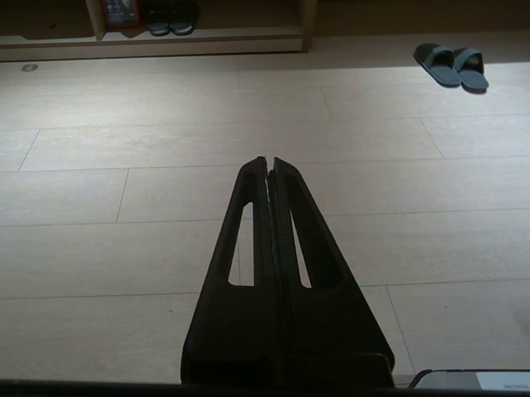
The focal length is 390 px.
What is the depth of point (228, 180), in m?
1.039
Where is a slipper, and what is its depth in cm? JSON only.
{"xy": [435, 57], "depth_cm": 141.2}
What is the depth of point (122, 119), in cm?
125.6
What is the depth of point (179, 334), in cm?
75.5
